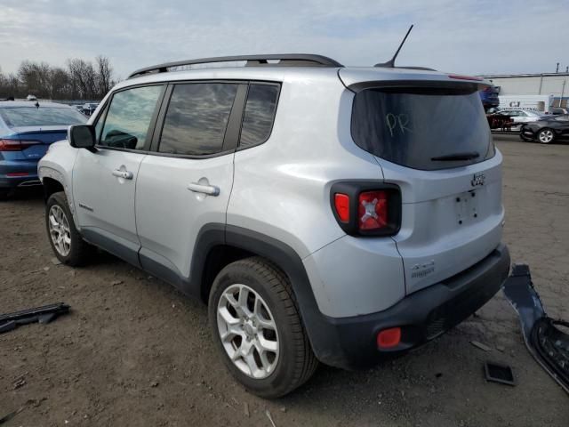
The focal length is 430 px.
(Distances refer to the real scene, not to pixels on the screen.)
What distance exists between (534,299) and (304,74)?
8.10ft

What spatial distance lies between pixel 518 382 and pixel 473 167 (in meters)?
1.39

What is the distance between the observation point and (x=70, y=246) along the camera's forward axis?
13.7ft

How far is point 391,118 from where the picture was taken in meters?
2.06

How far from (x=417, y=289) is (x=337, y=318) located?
1.37 ft

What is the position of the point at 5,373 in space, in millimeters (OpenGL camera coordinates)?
(-1715, -982, -2627)

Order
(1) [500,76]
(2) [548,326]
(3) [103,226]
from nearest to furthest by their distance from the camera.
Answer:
1. (2) [548,326]
2. (3) [103,226]
3. (1) [500,76]

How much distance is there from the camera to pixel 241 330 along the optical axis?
8.20 feet

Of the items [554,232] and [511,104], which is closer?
[554,232]

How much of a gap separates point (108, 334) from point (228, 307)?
1.12 m

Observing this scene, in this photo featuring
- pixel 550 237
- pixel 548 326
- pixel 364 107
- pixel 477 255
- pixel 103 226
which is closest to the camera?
pixel 364 107

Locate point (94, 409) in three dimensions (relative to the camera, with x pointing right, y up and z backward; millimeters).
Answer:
(-1044, -1078, -2348)

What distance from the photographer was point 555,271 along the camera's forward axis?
4254 mm

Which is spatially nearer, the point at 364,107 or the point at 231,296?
the point at 364,107

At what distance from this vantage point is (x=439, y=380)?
8.75 ft

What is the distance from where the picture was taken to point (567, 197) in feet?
25.3

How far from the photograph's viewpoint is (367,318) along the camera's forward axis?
1951 mm

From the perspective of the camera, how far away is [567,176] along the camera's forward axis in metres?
10.0

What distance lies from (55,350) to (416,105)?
9.05 feet

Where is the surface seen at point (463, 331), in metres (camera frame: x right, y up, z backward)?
(1.35, -0.89, -3.22)

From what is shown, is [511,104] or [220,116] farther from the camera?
[511,104]

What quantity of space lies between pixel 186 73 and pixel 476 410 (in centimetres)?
277

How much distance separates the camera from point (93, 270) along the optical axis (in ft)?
13.9
